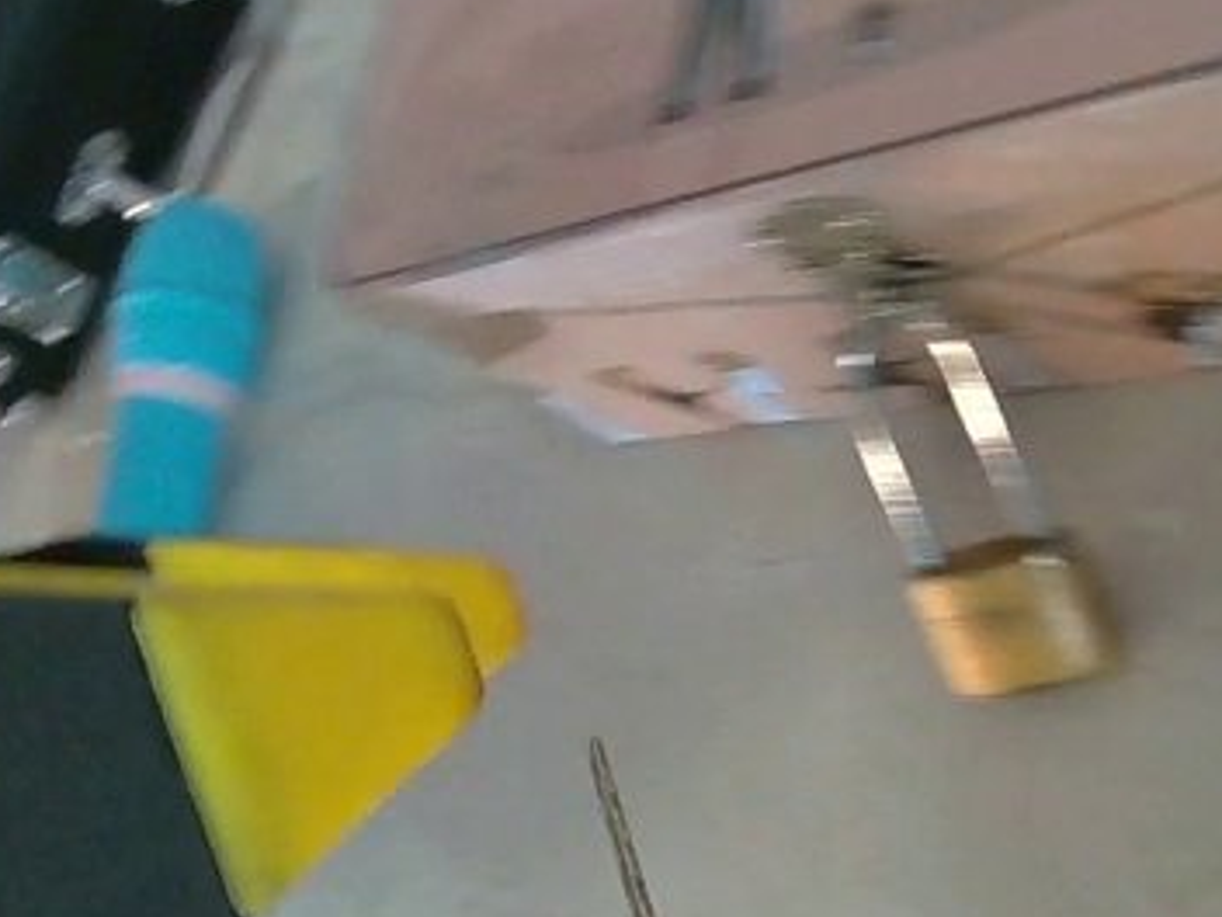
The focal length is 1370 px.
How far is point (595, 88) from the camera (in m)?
0.24
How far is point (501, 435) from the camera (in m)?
0.37
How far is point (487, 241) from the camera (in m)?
0.25
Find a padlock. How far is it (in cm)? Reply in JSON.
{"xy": [1011, 606], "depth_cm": 23.5}
